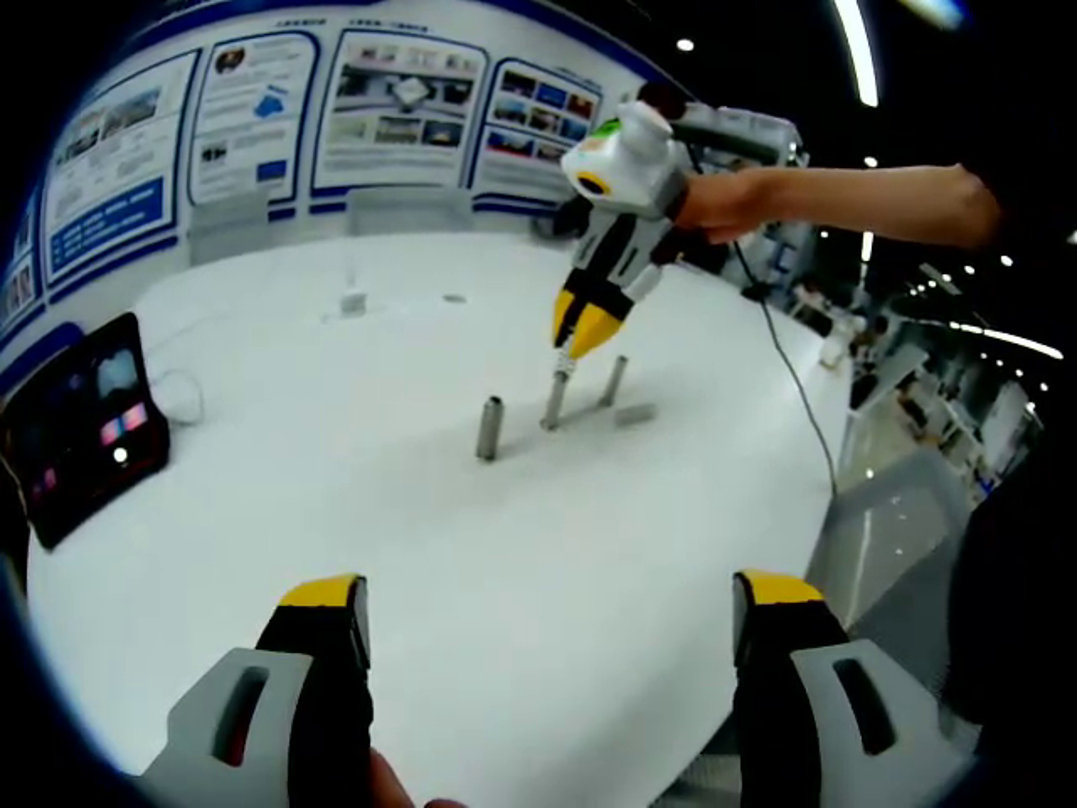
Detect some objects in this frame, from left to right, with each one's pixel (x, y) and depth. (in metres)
- silver metal block: [352, 303]; 0.409 m
- gray chair: [371, 211]; 0.832 m
- metal cylinder: [492, 419]; 0.259 m
- blue white poster: [534, 115]; 1.808 m
- metal cylinder: [561, 379]; 0.301 m
- silver metal block: [628, 416]; 0.368 m

